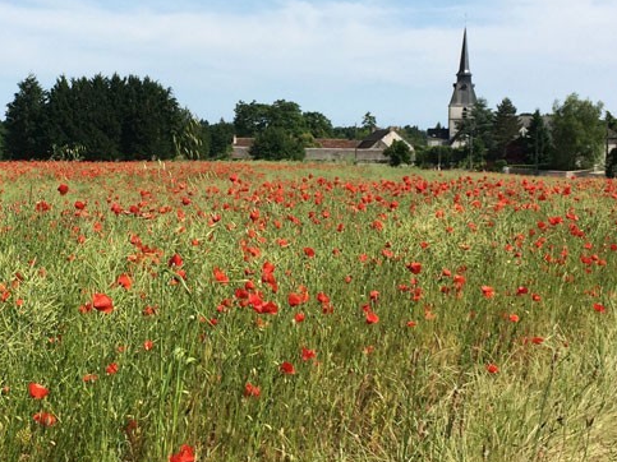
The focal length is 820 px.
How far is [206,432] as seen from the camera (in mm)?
3150

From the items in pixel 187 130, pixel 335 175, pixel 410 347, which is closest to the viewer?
pixel 410 347

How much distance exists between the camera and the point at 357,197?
26.0 feet

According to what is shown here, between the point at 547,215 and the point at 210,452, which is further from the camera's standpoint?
the point at 547,215

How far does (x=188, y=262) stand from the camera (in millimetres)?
4493

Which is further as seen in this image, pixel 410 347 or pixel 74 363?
pixel 410 347

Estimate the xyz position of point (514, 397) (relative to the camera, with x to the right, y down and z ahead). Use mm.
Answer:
(905, 731, 3757)

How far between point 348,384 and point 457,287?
1.28 meters

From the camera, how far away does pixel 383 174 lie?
21989 mm

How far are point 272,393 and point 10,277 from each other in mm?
1361

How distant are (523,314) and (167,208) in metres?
2.94

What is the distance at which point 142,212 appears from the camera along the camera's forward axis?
21.1ft

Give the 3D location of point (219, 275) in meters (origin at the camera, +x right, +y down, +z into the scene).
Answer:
(-0.37, 0.18, 3.37)

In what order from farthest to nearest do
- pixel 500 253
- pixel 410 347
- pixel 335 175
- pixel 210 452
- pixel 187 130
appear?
pixel 335 175
pixel 187 130
pixel 500 253
pixel 410 347
pixel 210 452

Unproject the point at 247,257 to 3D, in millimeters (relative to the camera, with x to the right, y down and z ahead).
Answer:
(-351, 144, 4650)

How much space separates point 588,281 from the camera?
21.0 ft

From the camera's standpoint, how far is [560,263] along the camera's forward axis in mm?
6221

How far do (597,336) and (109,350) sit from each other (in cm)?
309

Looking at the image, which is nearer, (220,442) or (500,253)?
(220,442)

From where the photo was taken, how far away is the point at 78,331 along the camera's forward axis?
10.8 ft

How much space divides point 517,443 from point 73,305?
195cm

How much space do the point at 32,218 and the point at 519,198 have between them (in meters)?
5.64

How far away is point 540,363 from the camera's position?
15.1 ft
